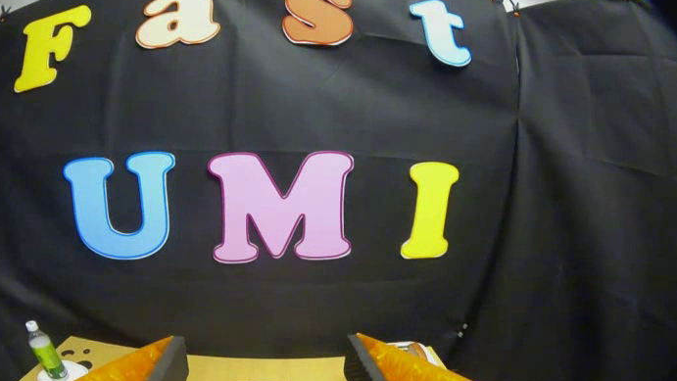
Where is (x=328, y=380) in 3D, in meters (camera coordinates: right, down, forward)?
(0.002, 0.544, 0.679)

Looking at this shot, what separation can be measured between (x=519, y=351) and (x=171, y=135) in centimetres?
123.9

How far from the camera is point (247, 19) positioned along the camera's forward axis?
0.70 meters

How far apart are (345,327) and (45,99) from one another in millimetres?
1164

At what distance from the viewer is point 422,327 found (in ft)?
2.87

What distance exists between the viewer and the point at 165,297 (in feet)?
2.37

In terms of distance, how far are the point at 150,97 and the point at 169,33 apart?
0.713 ft

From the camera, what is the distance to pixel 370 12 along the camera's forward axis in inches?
30.01

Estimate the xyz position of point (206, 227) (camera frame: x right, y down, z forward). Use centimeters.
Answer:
(-31.9, 10.2, 72.7)

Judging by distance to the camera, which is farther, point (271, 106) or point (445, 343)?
point (445, 343)

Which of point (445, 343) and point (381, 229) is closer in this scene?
point (381, 229)

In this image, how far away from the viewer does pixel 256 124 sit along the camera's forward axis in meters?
0.73

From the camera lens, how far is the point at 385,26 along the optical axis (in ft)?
2.53

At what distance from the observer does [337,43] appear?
0.76 metres

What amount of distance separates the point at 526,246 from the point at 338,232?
1.886 ft

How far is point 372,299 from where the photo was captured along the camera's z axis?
0.83 m

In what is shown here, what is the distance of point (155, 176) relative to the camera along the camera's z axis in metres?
0.69

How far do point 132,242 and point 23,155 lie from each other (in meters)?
0.49

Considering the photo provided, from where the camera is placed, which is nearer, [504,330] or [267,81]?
[267,81]

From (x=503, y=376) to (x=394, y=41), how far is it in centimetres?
120.4

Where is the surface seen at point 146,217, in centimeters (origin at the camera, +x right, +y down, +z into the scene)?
(-47.3, 7.2, 69.2)
